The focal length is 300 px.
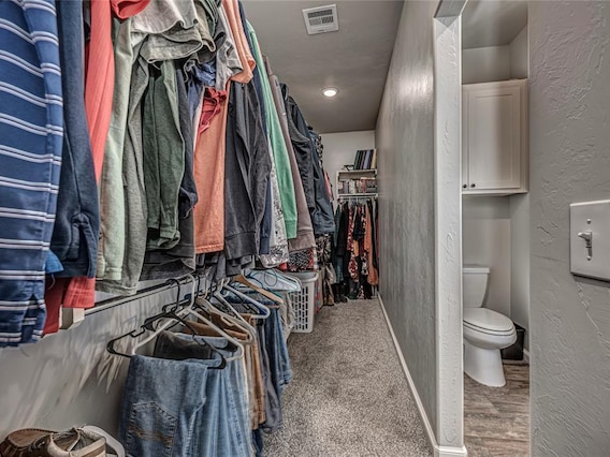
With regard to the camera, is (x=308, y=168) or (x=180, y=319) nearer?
(x=180, y=319)

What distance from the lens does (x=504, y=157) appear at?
6.94 feet

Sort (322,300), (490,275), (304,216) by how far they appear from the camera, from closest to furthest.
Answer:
(304,216) → (490,275) → (322,300)

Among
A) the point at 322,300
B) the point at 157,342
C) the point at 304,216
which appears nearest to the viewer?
the point at 157,342

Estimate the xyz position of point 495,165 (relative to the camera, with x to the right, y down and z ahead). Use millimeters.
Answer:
(1349, -444, 2122)

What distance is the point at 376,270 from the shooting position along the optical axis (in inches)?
155

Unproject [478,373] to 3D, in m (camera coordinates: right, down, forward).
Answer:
(1.16, 0.97, 2.00)

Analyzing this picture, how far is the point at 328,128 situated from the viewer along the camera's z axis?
14.1 feet

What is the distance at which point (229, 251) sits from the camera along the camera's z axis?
87cm

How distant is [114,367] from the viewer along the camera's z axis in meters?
1.07

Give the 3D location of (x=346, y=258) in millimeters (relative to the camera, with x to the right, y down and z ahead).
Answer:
(552, 391, 4008)

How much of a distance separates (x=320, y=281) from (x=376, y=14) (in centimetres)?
261

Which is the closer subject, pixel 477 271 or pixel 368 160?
pixel 477 271

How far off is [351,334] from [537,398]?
2.29 m

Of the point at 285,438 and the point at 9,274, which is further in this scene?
the point at 285,438

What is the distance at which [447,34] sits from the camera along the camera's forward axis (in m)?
1.24

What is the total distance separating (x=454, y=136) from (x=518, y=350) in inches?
75.8

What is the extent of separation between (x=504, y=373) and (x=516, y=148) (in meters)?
1.58

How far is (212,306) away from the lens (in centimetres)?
122

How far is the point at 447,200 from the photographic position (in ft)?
4.11

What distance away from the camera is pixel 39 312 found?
415mm

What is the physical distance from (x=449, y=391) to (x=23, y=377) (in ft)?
4.70

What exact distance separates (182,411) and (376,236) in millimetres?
3492
